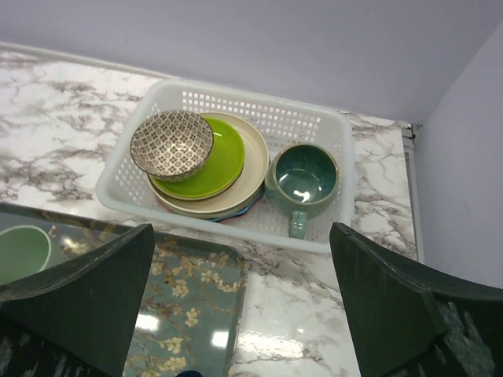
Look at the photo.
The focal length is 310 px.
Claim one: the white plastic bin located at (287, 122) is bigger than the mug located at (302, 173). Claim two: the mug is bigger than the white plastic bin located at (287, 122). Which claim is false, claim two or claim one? claim two
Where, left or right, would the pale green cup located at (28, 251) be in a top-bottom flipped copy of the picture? left
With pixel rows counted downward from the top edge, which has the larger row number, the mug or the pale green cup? the pale green cup
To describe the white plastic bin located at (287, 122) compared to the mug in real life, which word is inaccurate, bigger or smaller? smaller
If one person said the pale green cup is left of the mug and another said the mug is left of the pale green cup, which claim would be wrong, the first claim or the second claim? the second claim
